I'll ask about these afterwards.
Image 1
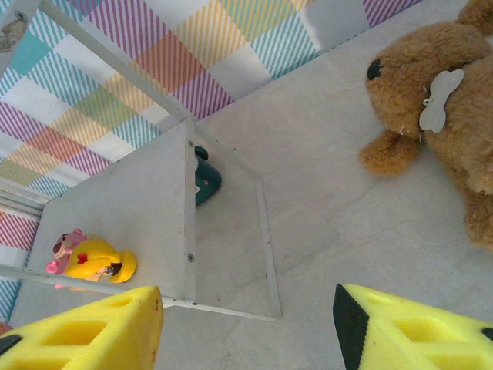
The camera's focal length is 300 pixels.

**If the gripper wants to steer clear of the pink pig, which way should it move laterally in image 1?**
Right

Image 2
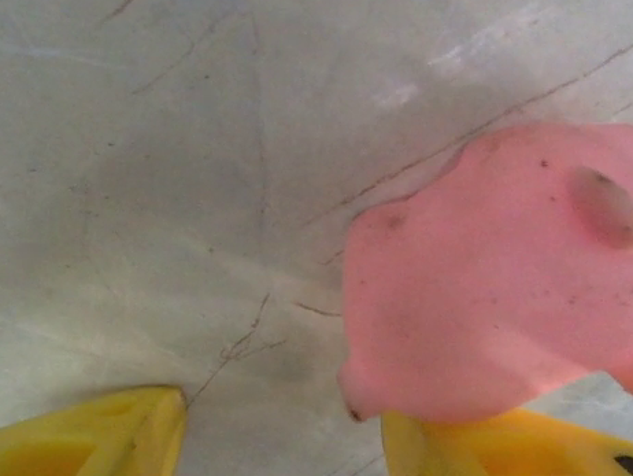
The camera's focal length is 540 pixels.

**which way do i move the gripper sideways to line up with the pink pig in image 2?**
Right

